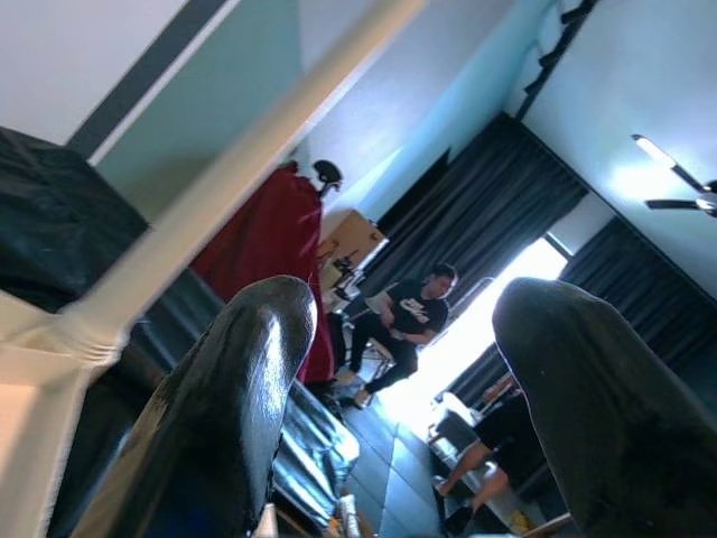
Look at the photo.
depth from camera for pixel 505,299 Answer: 9.3 centimetres.
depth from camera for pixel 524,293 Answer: 8.4 centimetres.
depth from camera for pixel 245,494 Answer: 6.6 centimetres.
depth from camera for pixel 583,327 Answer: 6.9 centimetres.
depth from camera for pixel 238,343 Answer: 6.7 centimetres.
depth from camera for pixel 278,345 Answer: 7.5 centimetres.
